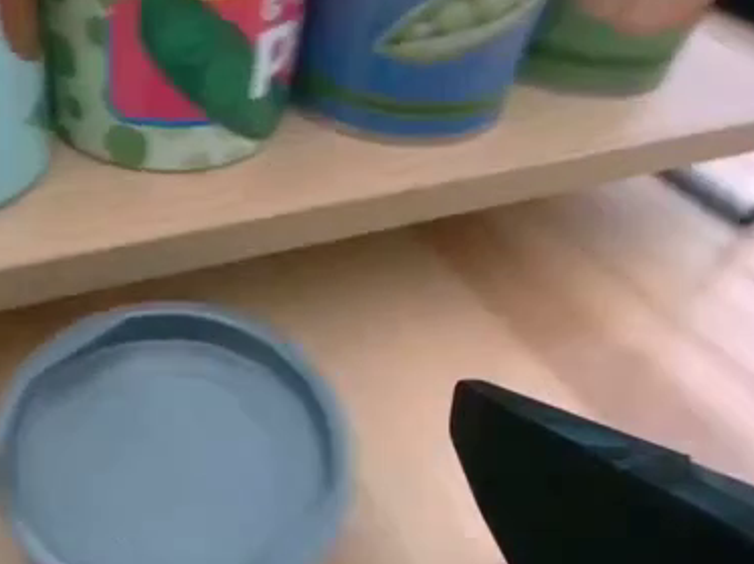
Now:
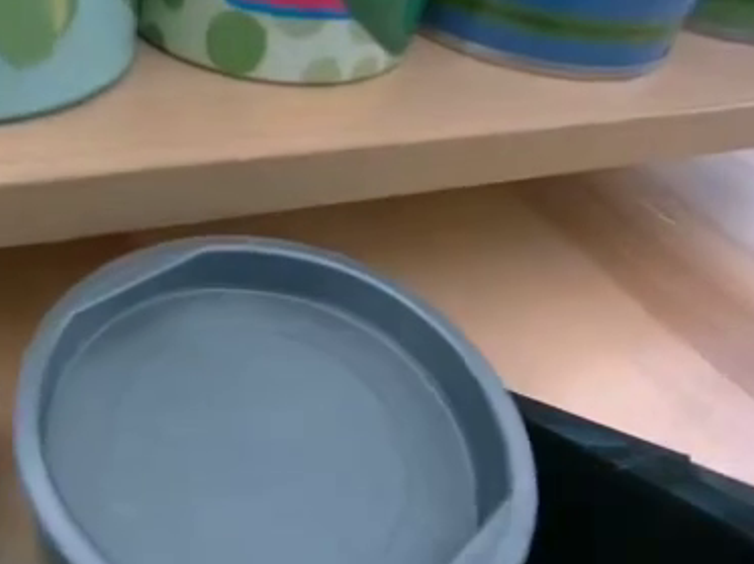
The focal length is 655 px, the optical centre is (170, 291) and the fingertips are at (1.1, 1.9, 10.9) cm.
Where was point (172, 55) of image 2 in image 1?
[83, 152]
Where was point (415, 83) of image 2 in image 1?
[280, 162]
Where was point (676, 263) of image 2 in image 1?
[535, 278]
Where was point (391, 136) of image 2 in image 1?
[257, 212]
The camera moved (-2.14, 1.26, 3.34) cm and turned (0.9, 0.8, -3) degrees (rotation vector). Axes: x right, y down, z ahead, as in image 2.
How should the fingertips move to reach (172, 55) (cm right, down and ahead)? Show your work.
In image 1: (83, 152)
Lens distortion: small
Without the rotation = (83, 152) rotated by (-0.9, -0.8, 3) degrees = (81, 158)
Parallax in y = 158 - 55 = 103 px
Pixels from centre = 158 - 291 = -133 px
Depth = (focal length · move down - pixels from centre · move ahead) / parallax = (655 · 1.26 - (-133) · 3.34) / 103 = (825.3 - (-444.22)) / 103 = 1269.52 / 103 = 12.3 cm
Right of the camera = (x - centre x) · depth / focal length = (172 - 170) · 12.3 / 655 = 0.0 cm
Down from the camera = (y - centre y) · depth / focal length = (55 - 291) · 12.3 / 655 = -4.4 cm
Offset = (right, down, depth) - fingertips = (0.0, -4.4, 12.3) - (1.1, 1.9, 10.9) = (-1.1, -6.3, 1.4) cm
Between the fingers? no
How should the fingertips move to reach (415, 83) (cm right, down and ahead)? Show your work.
In image 1: (280, 162)
Lens distortion: small
Without the rotation = (280, 162) rotated by (-0.9, -0.8, 3) degrees = (277, 179)
Parallax in x = 277 - 415 = -138 px
Pixels from centre = 277 - 170 = 107 px
Depth = (focal length · move right - pixels from centre · move ahead) / parallax = (655 · (-2.14) - 107 · 3.34) / (-138) = (-1401.7 - 357.38) / (-138) = -1759.08 / (-138) = 12.7 cm
Right of the camera = (x - centre x) · depth / focal length = (415 - 170) · 12.7 / 655 = 4.8 cm
Down from the camera = (y - centre y) · depth / focal length = (83 - 291) · 12.7 / 655 = -4.0 cm
Offset = (right, down, depth) - fingertips = (4.8, -4.0, 12.7) - (1.1, 1.9, 10.9) = (3.7, -5.9, 1.8) cm
Between the fingers? no
